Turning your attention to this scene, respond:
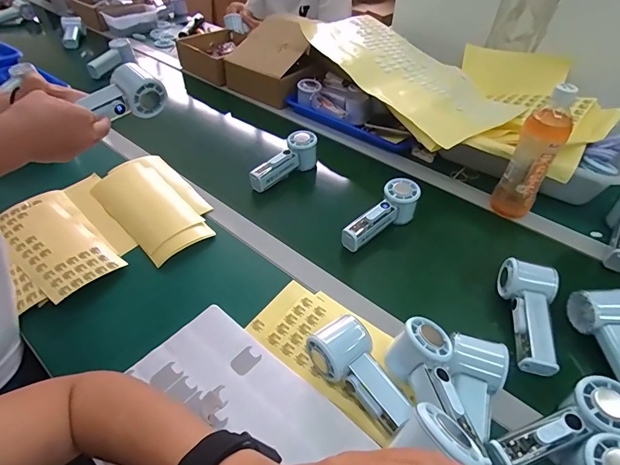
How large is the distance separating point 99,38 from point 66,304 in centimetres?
112.1

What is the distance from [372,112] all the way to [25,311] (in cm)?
71.9

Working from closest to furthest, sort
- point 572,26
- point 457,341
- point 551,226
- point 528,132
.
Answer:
1. point 457,341
2. point 528,132
3. point 551,226
4. point 572,26

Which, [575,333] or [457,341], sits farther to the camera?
[575,333]

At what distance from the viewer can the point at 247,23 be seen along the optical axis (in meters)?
1.182

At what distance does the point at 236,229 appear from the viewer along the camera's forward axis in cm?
64.3

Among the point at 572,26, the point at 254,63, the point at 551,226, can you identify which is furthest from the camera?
the point at 254,63

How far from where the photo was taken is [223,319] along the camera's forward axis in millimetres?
489

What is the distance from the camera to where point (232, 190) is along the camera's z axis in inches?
73.58

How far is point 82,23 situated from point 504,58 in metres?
1.262

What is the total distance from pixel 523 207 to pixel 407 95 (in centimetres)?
30.3

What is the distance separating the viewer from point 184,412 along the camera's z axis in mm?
316

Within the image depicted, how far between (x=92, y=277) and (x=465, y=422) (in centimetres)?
50.1

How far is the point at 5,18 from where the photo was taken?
4.215 ft

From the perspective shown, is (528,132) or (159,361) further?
(528,132)

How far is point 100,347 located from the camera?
0.556 meters

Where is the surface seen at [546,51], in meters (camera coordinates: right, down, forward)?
(0.485, -0.371, 0.776)

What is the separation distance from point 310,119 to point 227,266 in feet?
1.392

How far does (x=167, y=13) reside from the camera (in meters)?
1.402

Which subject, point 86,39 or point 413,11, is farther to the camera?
point 86,39

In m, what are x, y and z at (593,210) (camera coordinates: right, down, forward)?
(0.504, -0.039, 0.673)

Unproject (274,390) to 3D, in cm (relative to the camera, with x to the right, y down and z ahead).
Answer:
(-3.9, 17.5, 42.0)

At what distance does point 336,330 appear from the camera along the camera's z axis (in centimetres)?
44.0
